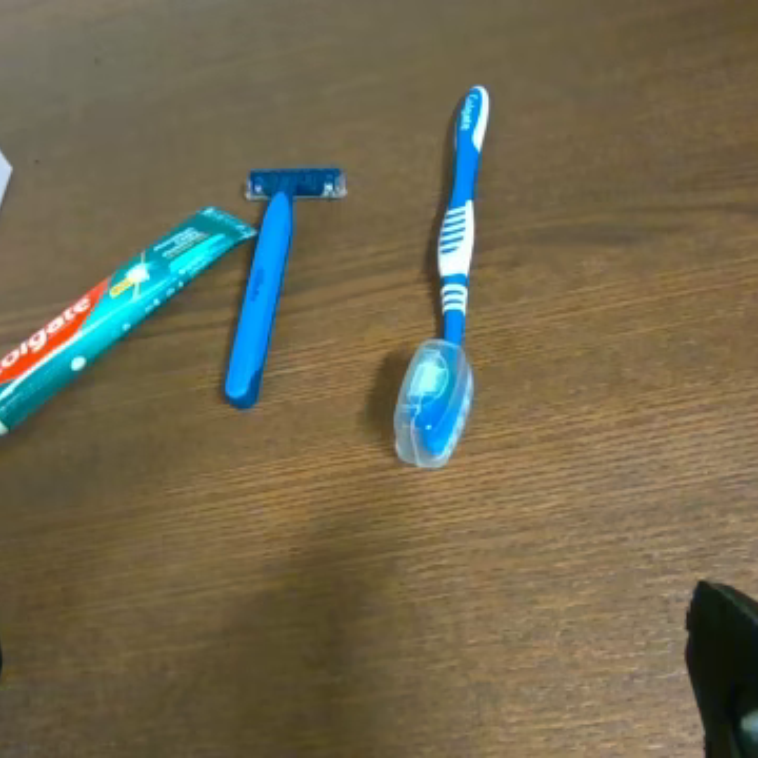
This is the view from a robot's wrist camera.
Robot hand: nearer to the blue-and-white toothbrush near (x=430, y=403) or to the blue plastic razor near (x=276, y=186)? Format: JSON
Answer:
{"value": "blue-and-white toothbrush"}
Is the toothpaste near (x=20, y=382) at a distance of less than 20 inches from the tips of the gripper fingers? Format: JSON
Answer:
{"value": true}
